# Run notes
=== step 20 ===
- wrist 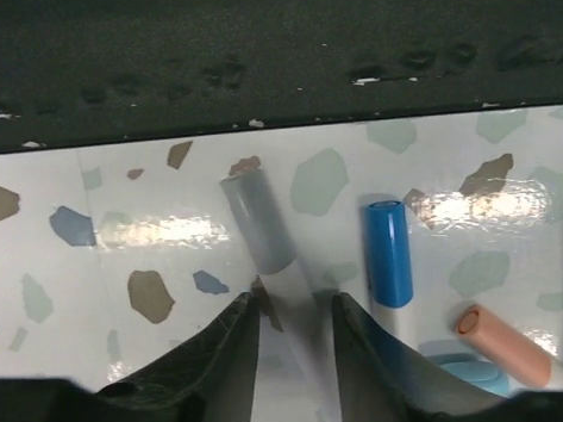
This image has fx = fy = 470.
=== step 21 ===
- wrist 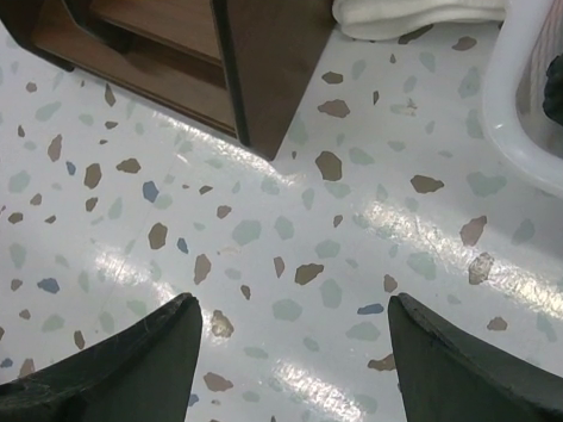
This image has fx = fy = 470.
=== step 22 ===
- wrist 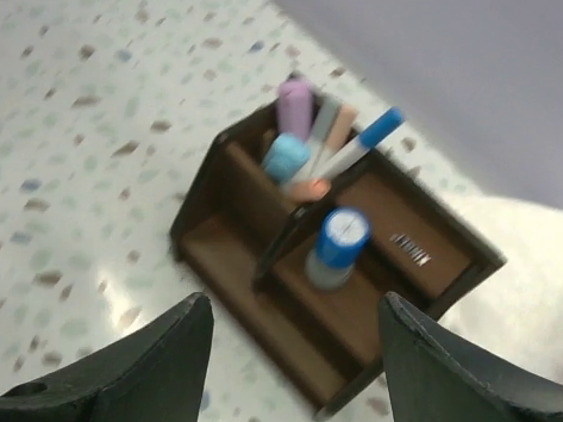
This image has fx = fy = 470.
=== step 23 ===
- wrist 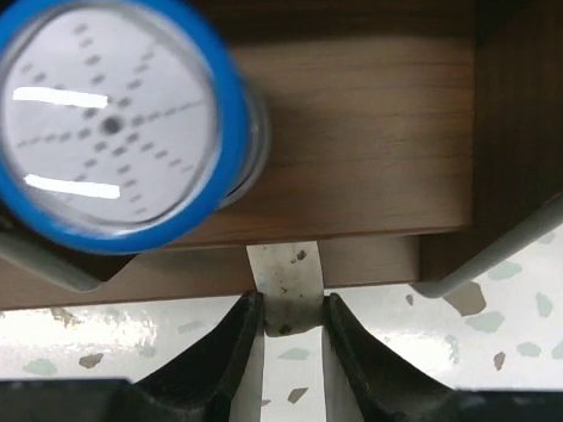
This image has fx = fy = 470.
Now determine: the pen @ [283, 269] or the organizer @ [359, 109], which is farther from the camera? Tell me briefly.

The pen is the farther one.

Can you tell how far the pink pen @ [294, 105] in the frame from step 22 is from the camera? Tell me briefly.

Approximately 32.5 cm.

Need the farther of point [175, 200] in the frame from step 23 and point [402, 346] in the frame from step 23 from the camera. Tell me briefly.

Point [402, 346] in the frame from step 23 is deeper.

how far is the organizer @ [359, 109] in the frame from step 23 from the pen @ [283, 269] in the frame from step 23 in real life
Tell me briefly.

Roughly 5.4 cm in a straight line.

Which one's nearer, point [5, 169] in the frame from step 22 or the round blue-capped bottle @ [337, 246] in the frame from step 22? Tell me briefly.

That's the round blue-capped bottle @ [337, 246] in the frame from step 22.

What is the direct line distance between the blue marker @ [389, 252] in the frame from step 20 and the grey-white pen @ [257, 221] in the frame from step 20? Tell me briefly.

Around 4.1 cm, point to point.

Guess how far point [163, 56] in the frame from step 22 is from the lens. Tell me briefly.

Looks like 54.6 cm.

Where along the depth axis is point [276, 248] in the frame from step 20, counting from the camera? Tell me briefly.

About 14.5 cm.

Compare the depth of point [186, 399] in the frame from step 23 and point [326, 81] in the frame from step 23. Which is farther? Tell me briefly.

The more distant is point [326, 81] in the frame from step 23.

